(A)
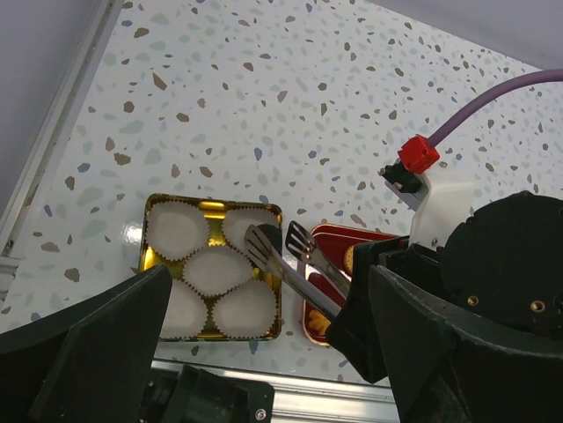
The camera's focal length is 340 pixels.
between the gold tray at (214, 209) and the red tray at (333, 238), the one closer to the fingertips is the gold tray.
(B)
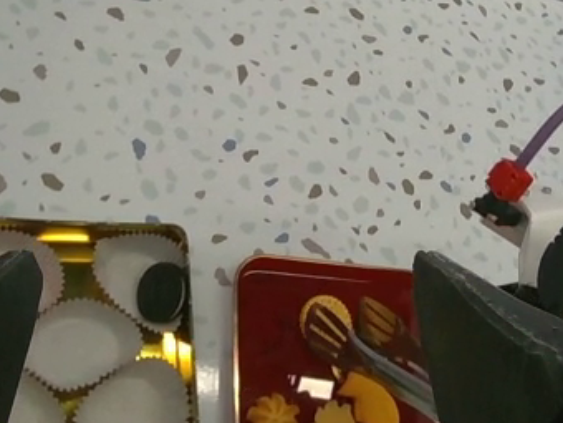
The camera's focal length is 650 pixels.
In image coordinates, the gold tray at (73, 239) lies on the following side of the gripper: left.
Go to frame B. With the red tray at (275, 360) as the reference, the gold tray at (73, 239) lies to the left in the picture.
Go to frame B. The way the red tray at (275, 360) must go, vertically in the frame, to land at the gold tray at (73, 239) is up.
